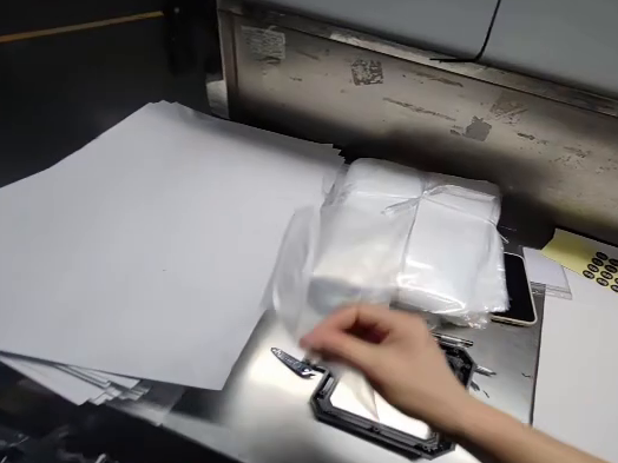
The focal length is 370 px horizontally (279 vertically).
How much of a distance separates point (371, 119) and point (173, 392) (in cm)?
54.7

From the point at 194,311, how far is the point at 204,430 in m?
0.14

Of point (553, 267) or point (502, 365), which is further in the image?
point (553, 267)

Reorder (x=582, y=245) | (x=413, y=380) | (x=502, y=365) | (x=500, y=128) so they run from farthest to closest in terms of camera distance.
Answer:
(x=582, y=245) → (x=500, y=128) → (x=502, y=365) → (x=413, y=380)

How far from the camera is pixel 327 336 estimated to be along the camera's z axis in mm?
203

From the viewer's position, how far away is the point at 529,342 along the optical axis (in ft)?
1.35

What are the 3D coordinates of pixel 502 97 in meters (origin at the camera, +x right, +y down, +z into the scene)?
(0.251, -0.228, 0.480)

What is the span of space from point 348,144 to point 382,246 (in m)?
0.32

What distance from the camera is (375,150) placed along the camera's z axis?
63.4 centimetres

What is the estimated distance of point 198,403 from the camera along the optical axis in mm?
349

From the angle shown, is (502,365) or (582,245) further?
(582,245)

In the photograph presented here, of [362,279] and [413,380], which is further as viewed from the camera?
[362,279]

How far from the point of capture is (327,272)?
1.322 feet

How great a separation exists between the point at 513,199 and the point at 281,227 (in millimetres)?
386

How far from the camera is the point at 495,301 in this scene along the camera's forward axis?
398 millimetres

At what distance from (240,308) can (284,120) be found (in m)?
0.47

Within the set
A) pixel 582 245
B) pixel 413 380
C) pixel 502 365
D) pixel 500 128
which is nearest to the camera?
pixel 413 380

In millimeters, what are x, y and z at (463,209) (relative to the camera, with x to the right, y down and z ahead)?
(203, -37, 474)

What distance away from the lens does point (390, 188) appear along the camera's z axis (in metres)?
0.50

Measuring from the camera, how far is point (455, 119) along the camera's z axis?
529mm

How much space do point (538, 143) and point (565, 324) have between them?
0.32 m

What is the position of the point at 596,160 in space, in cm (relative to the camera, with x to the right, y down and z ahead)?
(38.9, -12.7, 48.2)

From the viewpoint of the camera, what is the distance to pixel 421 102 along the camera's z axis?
1.756 ft
